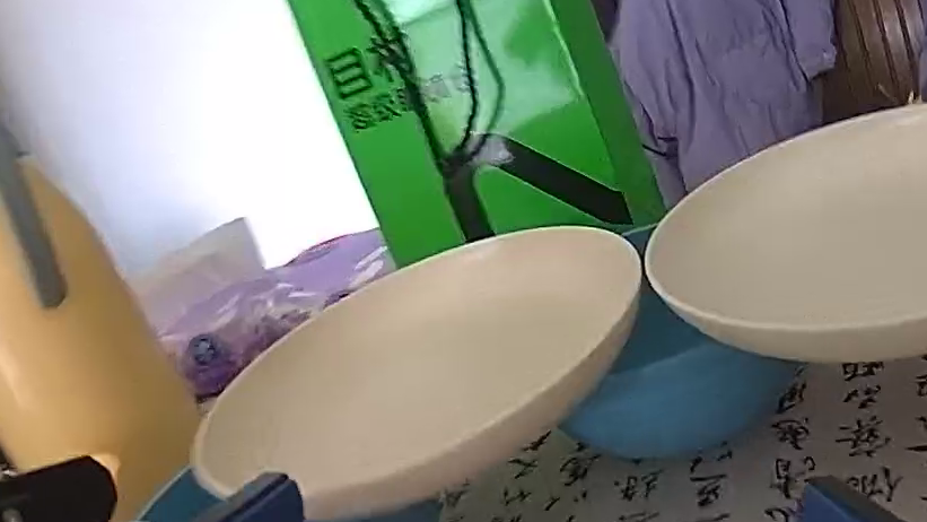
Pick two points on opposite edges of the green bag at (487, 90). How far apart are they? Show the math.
Real size ~ 17.8 cm
Opposite edges: (349, 146), (606, 43)
Size in pixels = sqrt((606 - 349)**2 + (146 - 43)**2) = 277 px
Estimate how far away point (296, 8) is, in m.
0.503
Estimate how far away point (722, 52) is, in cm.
106.9
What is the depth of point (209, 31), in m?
2.748
